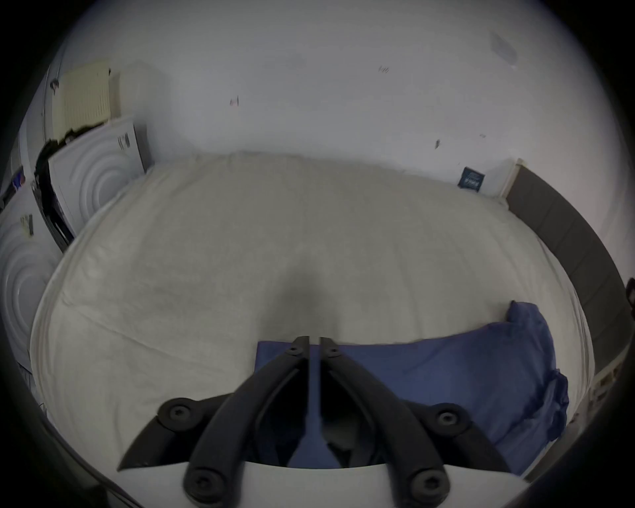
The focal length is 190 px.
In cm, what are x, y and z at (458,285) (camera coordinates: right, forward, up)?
(27.0, 29.4, -5.9)

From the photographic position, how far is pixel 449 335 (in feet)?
0.73

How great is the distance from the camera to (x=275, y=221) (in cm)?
36.9

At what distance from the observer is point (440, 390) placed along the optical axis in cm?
16.7

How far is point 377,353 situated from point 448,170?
1.03 meters

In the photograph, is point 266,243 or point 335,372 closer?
point 335,372

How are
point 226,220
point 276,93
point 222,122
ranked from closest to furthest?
point 226,220 → point 276,93 → point 222,122

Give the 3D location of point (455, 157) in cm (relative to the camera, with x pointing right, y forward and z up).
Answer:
(72.1, 72.8, 51.2)

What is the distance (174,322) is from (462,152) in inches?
49.37

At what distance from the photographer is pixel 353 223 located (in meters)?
0.39

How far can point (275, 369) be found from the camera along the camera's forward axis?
0.07 m

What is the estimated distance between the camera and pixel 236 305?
0.766 ft

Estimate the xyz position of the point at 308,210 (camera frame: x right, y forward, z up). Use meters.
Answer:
(-0.021, 0.407, 0.098)

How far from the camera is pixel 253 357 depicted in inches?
7.49

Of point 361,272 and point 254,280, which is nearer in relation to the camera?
point 254,280

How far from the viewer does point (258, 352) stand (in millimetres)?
194

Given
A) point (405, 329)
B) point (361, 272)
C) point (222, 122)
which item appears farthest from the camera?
point (222, 122)

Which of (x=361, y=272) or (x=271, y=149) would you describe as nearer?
(x=361, y=272)

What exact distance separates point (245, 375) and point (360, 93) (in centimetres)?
96.1

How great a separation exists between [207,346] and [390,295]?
26.4 centimetres

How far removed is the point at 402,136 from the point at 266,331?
93.4 centimetres

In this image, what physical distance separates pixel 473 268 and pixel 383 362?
32.0cm

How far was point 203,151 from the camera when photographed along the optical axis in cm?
78.0
